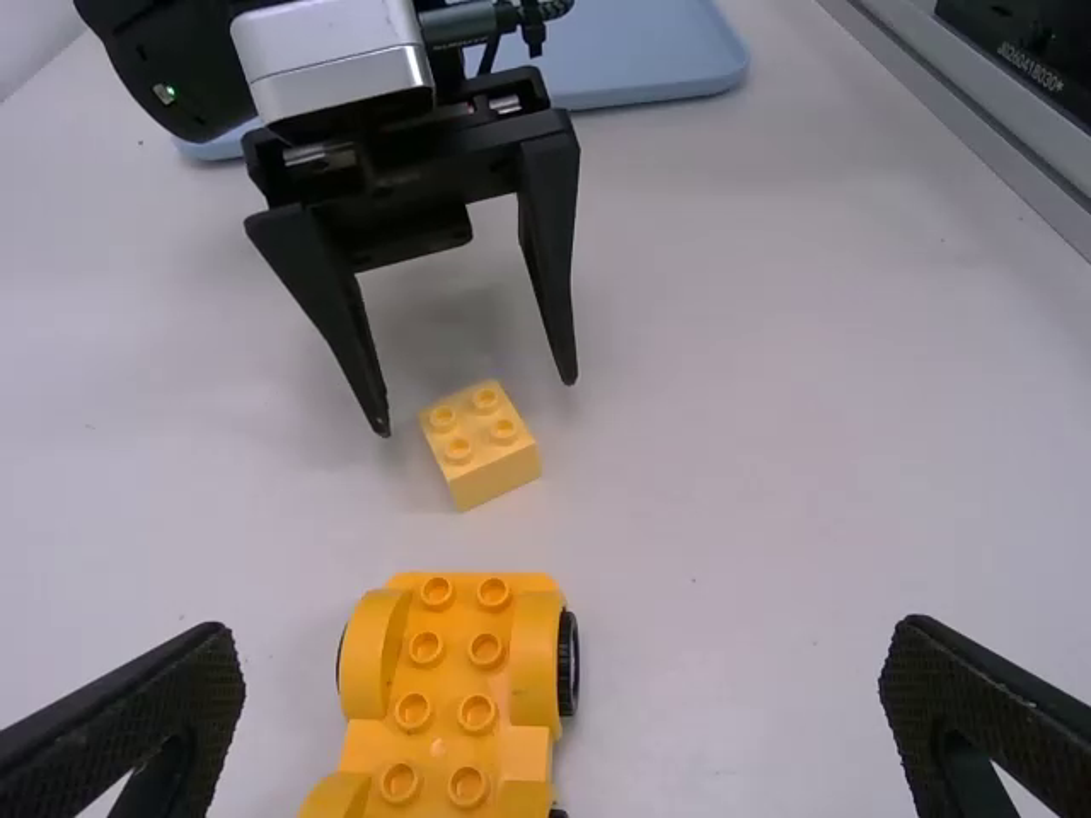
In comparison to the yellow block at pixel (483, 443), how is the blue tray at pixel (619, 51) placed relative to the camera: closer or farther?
farther

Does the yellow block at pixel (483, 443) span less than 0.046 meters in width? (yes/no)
yes

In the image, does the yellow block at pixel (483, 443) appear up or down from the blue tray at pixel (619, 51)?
down

